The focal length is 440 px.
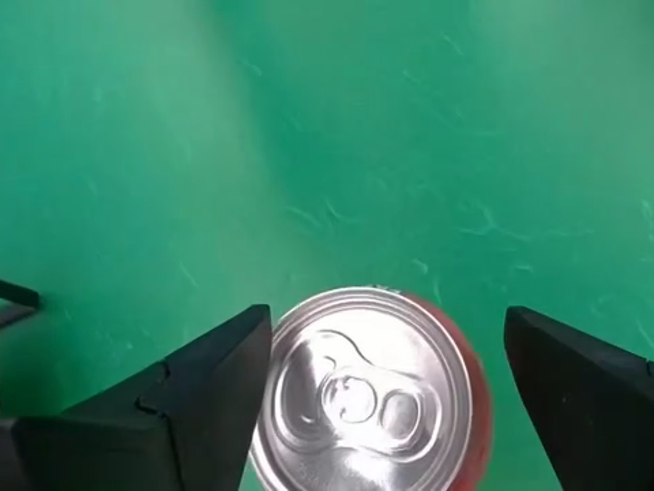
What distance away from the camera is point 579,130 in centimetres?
25.2

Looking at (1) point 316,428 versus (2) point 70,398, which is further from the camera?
(2) point 70,398

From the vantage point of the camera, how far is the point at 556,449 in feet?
0.27

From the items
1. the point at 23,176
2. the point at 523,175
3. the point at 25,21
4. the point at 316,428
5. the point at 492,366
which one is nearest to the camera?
the point at 316,428

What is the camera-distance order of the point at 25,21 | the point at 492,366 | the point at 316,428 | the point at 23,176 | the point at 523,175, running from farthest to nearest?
1. the point at 25,21
2. the point at 23,176
3. the point at 523,175
4. the point at 492,366
5. the point at 316,428

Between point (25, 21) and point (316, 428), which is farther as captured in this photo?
point (25, 21)

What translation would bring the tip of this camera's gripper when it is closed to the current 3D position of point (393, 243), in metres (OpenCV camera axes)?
(0.021, -0.021, 0.131)

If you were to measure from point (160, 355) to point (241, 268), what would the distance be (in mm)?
62

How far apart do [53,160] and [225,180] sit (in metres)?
0.11

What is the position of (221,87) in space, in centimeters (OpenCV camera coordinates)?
(-6.7, -10.1, 28.7)

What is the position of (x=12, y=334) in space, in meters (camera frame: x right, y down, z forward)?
(-0.171, 0.049, 0.246)

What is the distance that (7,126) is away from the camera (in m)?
0.29

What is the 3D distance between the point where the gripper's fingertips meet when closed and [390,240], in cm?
13.5

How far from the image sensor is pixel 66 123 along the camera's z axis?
29.1cm

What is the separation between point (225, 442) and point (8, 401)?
21.9 centimetres

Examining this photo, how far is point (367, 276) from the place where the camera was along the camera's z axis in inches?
9.25

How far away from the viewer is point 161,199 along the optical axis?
26.4cm

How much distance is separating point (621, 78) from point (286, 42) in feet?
0.69

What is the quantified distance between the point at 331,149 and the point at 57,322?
0.592ft

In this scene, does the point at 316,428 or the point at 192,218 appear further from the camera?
the point at 192,218

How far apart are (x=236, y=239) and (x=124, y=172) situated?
0.09m

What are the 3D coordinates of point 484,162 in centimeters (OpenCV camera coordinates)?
(9.1, -4.7, 25.1)

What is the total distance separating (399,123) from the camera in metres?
0.27

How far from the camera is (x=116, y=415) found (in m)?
0.06

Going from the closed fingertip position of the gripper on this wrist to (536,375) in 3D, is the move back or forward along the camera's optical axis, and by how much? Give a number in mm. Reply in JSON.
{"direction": "back", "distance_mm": 19}

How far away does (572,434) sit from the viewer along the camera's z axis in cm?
7.7

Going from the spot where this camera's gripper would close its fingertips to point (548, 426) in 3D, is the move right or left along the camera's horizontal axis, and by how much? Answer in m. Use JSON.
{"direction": "right", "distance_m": 0.029}
